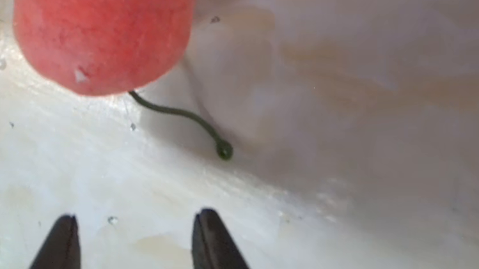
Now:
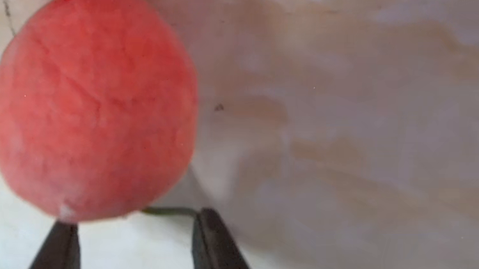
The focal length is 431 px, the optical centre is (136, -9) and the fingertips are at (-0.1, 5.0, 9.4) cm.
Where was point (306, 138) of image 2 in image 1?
[292, 42]
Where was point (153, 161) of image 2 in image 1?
[154, 35]
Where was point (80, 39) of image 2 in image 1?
out of view
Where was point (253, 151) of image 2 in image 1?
[245, 58]
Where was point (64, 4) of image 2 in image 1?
out of view
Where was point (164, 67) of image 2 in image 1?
out of view
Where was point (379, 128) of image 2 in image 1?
[357, 28]
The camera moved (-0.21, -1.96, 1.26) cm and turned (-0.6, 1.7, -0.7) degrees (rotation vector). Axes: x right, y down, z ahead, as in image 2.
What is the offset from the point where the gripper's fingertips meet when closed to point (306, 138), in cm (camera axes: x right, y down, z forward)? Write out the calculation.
In image 1: (292, 42)
Lens distortion: small
Corrected for the turn = (292, 42) rotated by (0.6, -1.7, 0.7) degrees = (277, 39)
Shift in y = 39 - 138 = -99 px
Pixels from centre = 39 - (-9) = 48 px
Depth = (focal length × move down - pixels from centre × move ahead) / shift = (431 × (-1.96) - 48 × 1.26) / (-99) = (-844.76 - 60.48) / (-99) = -905.24 / (-99) = 9.1 cm
Right of the camera ≈ 3.6 cm
Down from the camera ≈ 2.9 cm
Offset = (right, down, depth) - fingertips = (3.6, 2.9, 9.1) - (-0.1, 5.0, 9.4) = (3.7, -2.1, -0.3) cm
Would the fingertips close on that exact spot? no
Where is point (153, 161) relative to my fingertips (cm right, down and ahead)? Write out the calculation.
In image 1: (154, 35)
Lens distortion: small
Corrected for the turn = (154, 35) rotated by (0.6, -1.7, 0.7) degrees = (141, 31)
Shift in y = 31 - 161 = -130 px
Pixels from centre = 31 - (-9) = 40 px
Depth = (focal length × move down - pixels from centre × move ahead) / shift = (431 × (-1.96) - 40 × 1.26) / (-130) = (-844.76 - 50.4) / (-130) = -895.16 / (-130) = 6.9 cm
Right of the camera ≈ 0.3 cm
Down from the camera ≈ 2.5 cm
Offset = (right, down, depth) - fingertips = (0.3, 2.5, 6.9) - (-0.1, 5.0, 9.4) = (0.4, -2.5, -2.5) cm
Would the fingertips close on that exact spot? no
